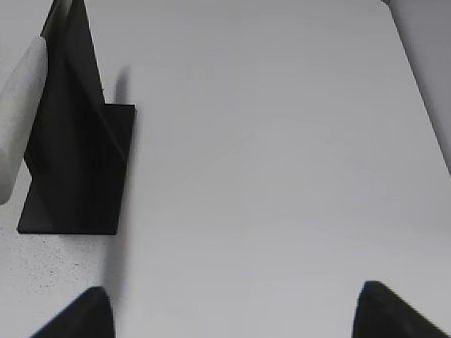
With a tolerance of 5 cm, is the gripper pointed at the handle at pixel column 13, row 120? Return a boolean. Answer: False
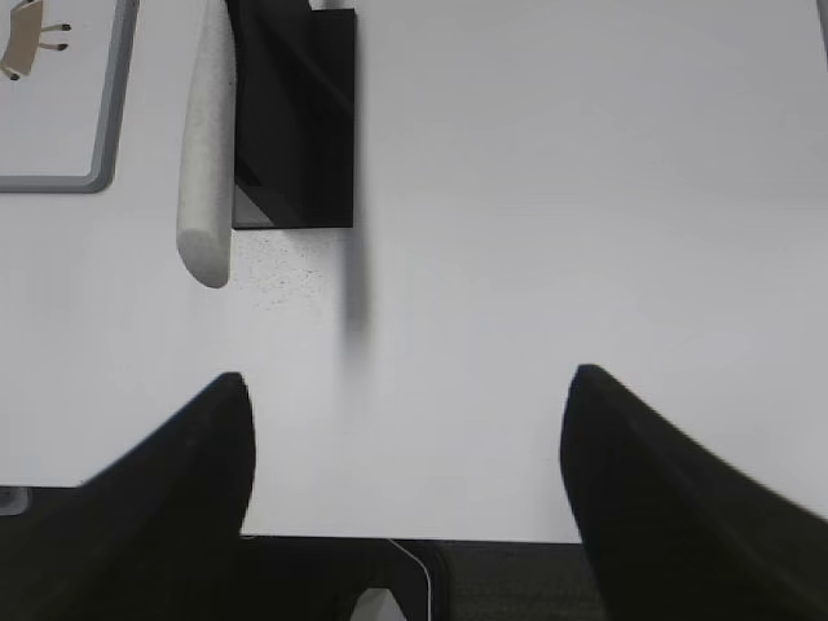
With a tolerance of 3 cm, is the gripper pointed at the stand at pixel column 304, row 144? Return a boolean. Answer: False
